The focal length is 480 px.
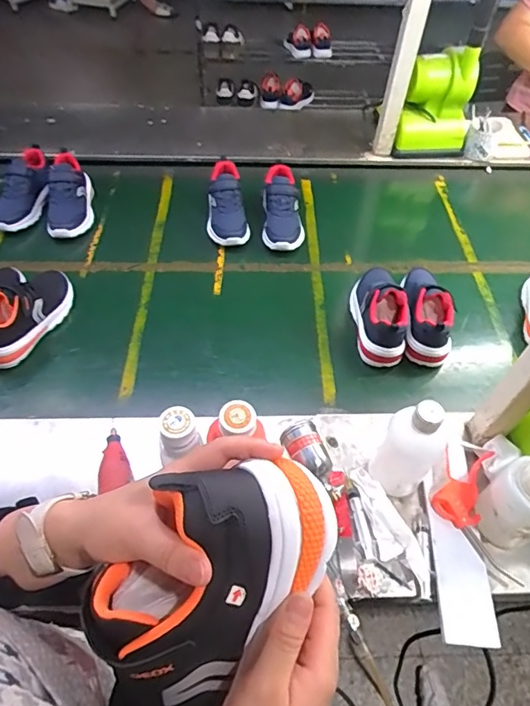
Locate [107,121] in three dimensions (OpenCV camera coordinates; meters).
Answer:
(-0.414, -0.609, 1.252)

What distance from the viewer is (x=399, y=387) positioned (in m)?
0.85

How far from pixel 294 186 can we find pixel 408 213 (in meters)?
0.55

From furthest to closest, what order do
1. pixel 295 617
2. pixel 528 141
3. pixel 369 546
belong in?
pixel 528 141
pixel 369 546
pixel 295 617

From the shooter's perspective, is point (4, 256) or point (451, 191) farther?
point (451, 191)

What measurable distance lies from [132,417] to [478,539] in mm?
531

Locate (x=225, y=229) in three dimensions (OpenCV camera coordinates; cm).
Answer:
(-8.3, -26.2, 101.4)

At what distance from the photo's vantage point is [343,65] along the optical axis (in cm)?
210.4

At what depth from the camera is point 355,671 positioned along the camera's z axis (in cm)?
119.2

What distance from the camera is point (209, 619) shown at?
0.849 feet

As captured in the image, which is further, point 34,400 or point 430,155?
point 430,155

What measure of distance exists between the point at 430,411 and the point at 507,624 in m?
1.04

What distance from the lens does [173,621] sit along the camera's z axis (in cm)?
26.0

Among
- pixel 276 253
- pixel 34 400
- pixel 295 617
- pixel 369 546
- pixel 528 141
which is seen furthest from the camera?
pixel 528 141

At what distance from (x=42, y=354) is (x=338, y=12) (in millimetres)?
2068

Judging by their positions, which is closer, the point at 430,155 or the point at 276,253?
the point at 276,253

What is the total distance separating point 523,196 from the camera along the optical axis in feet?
5.82

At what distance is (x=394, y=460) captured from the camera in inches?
24.70

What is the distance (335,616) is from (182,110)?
4.421 feet

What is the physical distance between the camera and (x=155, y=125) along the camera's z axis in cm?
126.9

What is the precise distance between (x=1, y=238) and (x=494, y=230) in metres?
1.30

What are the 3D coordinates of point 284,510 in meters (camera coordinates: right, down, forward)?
(0.011, 0.091, 0.275)

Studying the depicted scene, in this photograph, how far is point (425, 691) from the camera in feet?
3.73
